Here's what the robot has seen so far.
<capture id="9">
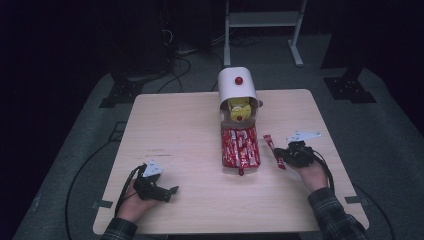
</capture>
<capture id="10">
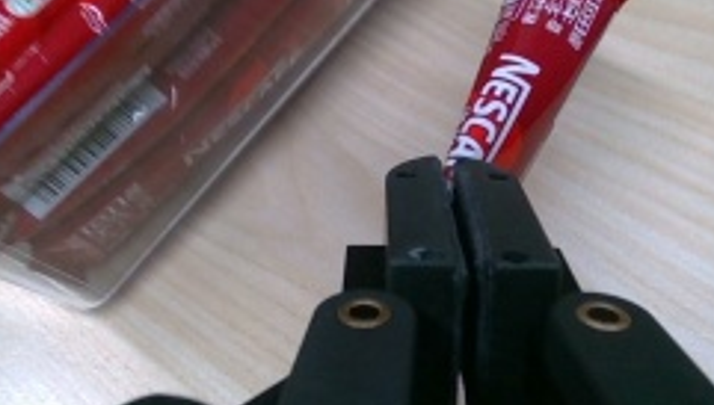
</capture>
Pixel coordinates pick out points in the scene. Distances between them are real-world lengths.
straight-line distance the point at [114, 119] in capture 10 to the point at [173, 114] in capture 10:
0.014 metres.
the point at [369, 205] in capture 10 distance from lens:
0.161 metres.
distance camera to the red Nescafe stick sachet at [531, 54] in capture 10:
0.126 metres.
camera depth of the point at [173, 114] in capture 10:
0.135 metres.
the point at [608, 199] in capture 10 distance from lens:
0.157 metres.
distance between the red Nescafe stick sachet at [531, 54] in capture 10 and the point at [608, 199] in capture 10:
0.050 metres.
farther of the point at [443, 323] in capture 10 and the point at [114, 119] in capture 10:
The point at [114, 119] in capture 10.
